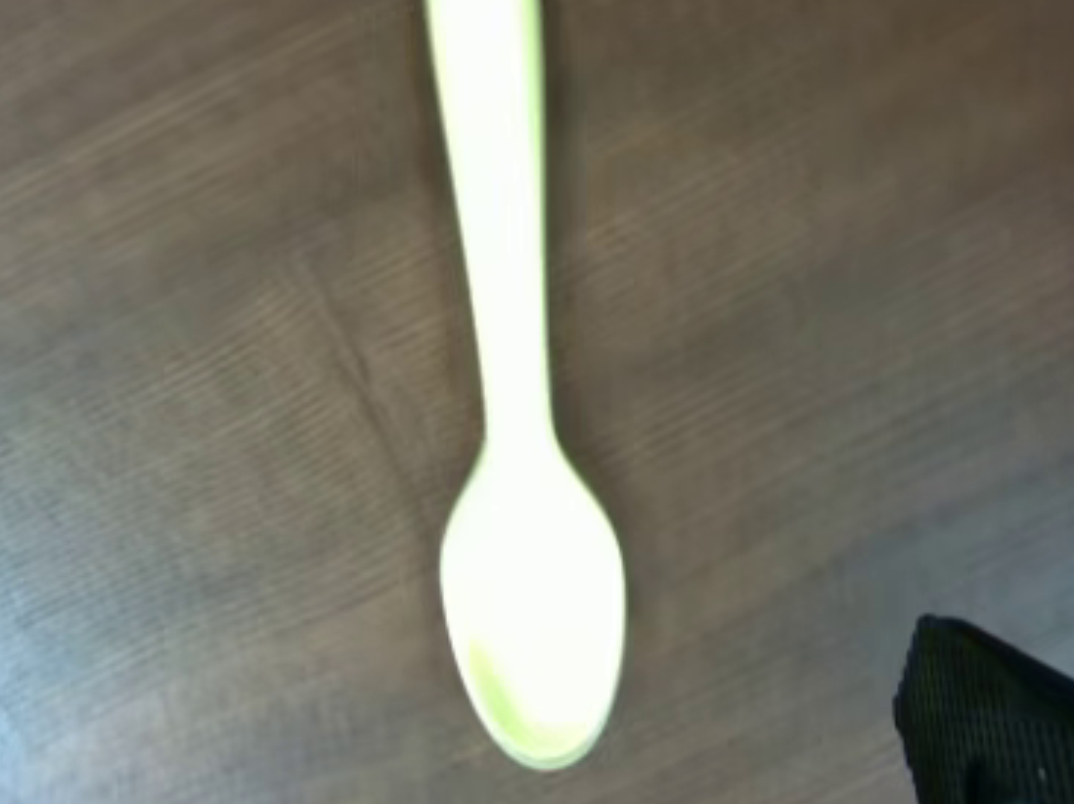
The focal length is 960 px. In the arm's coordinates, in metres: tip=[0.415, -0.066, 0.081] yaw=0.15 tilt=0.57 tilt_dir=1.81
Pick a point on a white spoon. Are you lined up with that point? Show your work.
White spoon: pixel (526, 550)
Going straight down, the gripper lands at: (462, 557)
Error right in the image ≈ 0.012 m
Error up in the image ≈ 0.001 m
Image right, in the arm's axes = (cos(yaw), sin(yaw)) = (cos(0.15), sin(0.15)) = (0.989, 0.149)
Image up, in the arm's axes = (-sin(yaw), cos(yaw)) = (-0.149, 0.989)
Move = error right × image right + error up × image up = 0.012 × (0.989, 0.149) + 0.001 × (-0.149, 0.989) = (0.012, 0.003) m
Goal = tip + move = (0.415, -0.066) + (0.012, 0.003) = (0.427, -0.063) m
Length of the move = √(0.012² + 0.003²) = 0.012 m
Lined up (within 0.02 m)? 0.012 < 0.02, so yes
